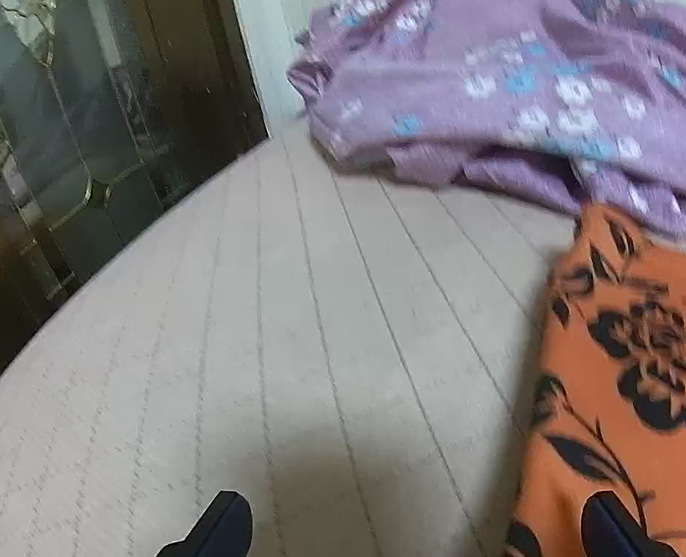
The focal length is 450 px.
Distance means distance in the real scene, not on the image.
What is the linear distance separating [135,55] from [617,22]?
29.20 inches

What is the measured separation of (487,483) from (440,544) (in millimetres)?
30

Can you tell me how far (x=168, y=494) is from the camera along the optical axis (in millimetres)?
171

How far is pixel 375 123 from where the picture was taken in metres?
0.343

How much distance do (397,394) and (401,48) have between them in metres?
0.452

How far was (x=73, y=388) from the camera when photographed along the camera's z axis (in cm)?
25.1

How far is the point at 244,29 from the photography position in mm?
848

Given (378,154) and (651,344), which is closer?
(651,344)

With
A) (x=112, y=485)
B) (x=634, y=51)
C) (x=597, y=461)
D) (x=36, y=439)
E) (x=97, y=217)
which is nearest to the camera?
(x=597, y=461)

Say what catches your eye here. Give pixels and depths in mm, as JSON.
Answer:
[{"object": "beige quilted sofa seat", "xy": [283, 382], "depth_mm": 214}, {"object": "purple flowered garment", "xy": [548, 95], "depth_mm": 279}]

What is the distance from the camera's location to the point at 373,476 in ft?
0.528

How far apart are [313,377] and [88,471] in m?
0.130

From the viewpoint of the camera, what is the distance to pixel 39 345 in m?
0.315

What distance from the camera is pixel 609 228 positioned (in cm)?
19.8

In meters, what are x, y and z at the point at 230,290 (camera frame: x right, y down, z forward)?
(-0.074, 0.006, 0.293)

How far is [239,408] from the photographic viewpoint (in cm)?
20.6

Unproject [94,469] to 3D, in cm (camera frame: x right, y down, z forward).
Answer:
(-13.1, 8.8, 19.1)

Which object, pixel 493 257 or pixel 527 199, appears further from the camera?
pixel 527 199
